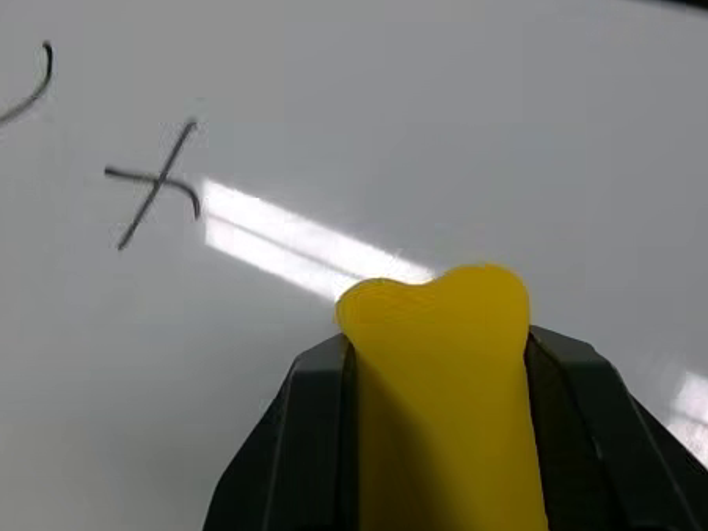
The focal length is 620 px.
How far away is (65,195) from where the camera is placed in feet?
0.539

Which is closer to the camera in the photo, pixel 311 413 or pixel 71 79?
pixel 311 413

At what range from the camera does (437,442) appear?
3.51 inches

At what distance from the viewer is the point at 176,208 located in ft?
0.507

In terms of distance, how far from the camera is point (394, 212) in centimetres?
14.0

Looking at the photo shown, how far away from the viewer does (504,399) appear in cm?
9.0

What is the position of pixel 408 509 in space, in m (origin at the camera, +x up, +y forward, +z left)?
(-0.035, 0.087, -0.008)

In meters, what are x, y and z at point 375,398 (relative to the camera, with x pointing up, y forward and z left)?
(-0.020, 0.093, -0.003)

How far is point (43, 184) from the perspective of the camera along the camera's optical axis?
167 millimetres

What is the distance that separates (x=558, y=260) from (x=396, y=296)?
0.151 feet

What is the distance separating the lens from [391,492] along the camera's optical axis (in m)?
0.088

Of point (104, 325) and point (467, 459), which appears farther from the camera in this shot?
point (104, 325)

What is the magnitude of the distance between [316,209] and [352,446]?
75 mm

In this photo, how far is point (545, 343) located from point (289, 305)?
65 mm

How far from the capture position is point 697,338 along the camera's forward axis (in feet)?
0.363

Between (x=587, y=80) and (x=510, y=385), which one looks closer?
(x=510, y=385)

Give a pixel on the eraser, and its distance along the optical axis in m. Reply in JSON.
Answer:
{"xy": [440, 395], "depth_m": 0.092}

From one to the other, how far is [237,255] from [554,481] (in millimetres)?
91
